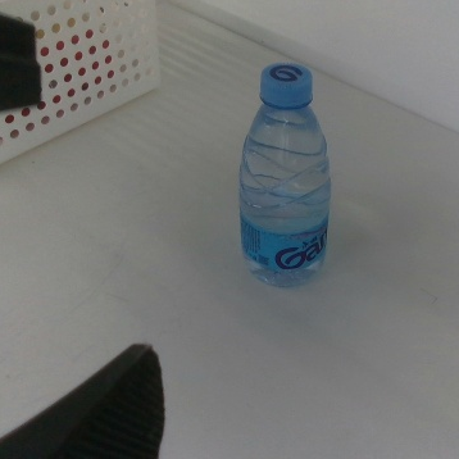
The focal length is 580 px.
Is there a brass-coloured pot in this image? No.
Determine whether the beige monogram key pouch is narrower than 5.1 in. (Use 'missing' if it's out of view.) missing
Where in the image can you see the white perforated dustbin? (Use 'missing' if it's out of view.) 87,55
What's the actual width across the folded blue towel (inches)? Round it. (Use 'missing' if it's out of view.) missing
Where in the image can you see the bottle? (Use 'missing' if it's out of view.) 285,177
